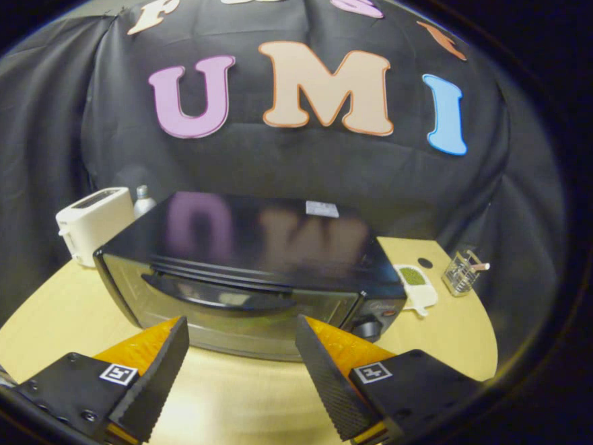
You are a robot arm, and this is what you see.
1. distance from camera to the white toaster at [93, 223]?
0.335 metres from the camera.
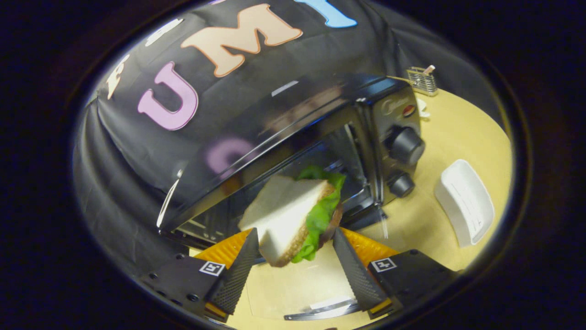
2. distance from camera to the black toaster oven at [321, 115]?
0.084 metres from the camera.
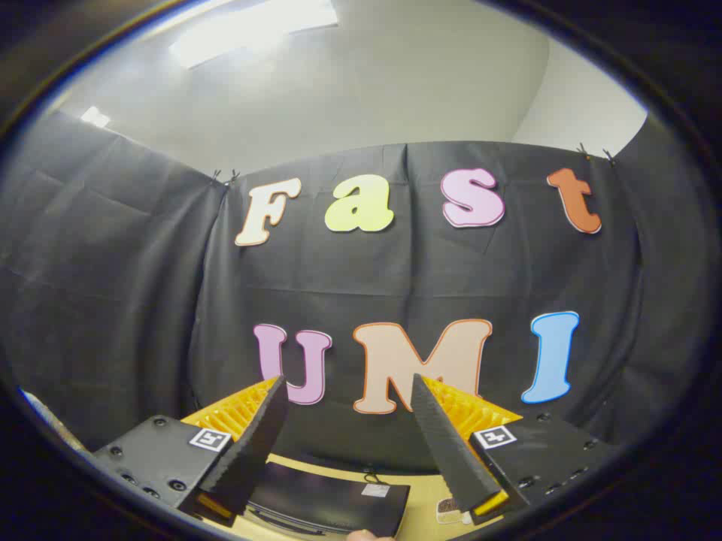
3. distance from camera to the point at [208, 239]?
0.938 metres from the camera.
